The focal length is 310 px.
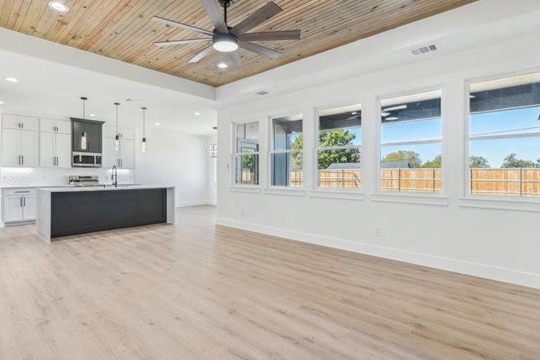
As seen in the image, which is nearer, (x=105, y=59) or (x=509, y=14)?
(x=509, y=14)

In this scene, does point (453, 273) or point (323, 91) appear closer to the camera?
point (453, 273)

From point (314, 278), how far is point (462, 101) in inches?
114

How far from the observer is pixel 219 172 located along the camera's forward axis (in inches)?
290

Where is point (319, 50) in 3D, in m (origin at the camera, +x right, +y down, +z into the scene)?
(0.73, -1.96, 4.76)

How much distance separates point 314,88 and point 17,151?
23.5ft

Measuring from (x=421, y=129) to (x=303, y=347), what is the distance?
11.6 feet

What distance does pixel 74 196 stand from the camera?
19.1 ft

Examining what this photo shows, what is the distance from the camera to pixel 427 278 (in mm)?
3871

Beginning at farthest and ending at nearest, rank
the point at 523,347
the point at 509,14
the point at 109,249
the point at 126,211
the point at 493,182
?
the point at 126,211 → the point at 109,249 → the point at 493,182 → the point at 509,14 → the point at 523,347

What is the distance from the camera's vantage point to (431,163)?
4.51 metres

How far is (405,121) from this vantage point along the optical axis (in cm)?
472

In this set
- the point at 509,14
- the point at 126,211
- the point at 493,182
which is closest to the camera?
the point at 509,14

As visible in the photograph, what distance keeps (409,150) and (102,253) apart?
479 cm

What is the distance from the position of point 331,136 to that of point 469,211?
231 centimetres

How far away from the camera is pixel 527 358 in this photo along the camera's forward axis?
230 cm

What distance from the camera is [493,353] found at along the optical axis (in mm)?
2334

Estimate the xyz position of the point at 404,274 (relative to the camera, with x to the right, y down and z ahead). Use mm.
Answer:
(1607, 1144, 3987)

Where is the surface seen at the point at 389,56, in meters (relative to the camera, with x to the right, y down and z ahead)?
(1.57, -1.64, 4.24)

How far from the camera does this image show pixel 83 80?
16.1 feet

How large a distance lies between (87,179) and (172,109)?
3435mm

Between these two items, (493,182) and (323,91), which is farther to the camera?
(323,91)

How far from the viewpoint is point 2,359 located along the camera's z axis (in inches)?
76.9
